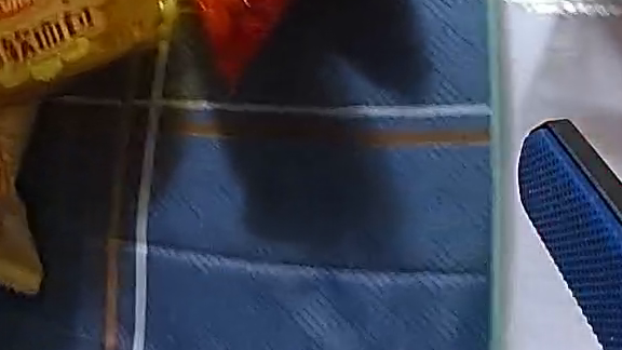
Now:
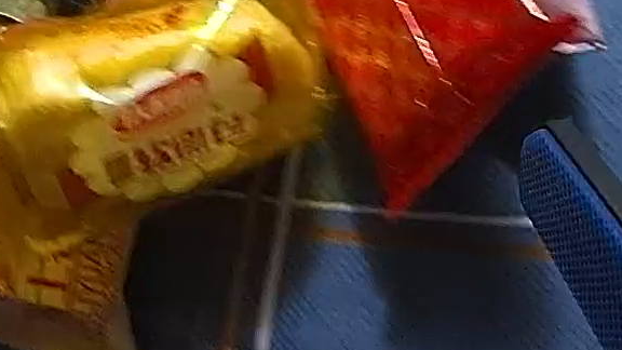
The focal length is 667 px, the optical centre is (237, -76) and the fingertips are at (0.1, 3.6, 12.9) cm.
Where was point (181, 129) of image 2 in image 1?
[39, 20]
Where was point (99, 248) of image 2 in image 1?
out of view
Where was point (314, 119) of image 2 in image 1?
[164, 20]
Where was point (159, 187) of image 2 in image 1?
[27, 76]
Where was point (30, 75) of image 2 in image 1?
out of view
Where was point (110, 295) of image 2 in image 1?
[5, 190]
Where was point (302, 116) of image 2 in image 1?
[150, 15]
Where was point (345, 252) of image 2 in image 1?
[206, 143]
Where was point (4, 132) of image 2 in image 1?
out of view
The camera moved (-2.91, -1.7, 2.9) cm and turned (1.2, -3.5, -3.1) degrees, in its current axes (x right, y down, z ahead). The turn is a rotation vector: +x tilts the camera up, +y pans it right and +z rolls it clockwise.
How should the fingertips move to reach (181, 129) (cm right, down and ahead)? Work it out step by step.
Same point in image 1: (39, 20)
Lens distortion: small
Corrected for the turn = (39, 20) rotated by (-1.2, 3.5, 3.1) degrees = (77, 23)
Parallax in y = 23 - 129 = -106 px
Pixels from centre = 23 - (-76) = 99 px
Depth = (focal length * move down - pixels from centre * move ahead) / parallax = (667 * (-1.7) - 99 * 2.9) / (-106) = (-1133.9 - 287.1) / (-106) = -1421 / (-106) = 13.4 cm
Right of the camera: about -1.2 cm
Down from the camera: about 4.3 cm
Offset = (right, down, depth) - fingertips = (-1.2, 4.3, 13.4) - (0.1, 3.6, 12.9) = (-1.3, 0.7, 0.5) cm
Is that point where the fingertips would close? yes
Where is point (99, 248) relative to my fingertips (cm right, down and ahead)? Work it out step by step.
Same point in image 1: out of view, so can't triangulate
Depth: about 15.1 cm
Right of the camera: about -3.5 cm
Down from the camera: about 8.1 cm
Offset = (right, down, depth) - fingertips = (-3.5, 8.1, 15.1) - (0.1, 3.6, 12.9) = (-3.6, 4.5, 2.2) cm
Is that point where the fingertips would close? no
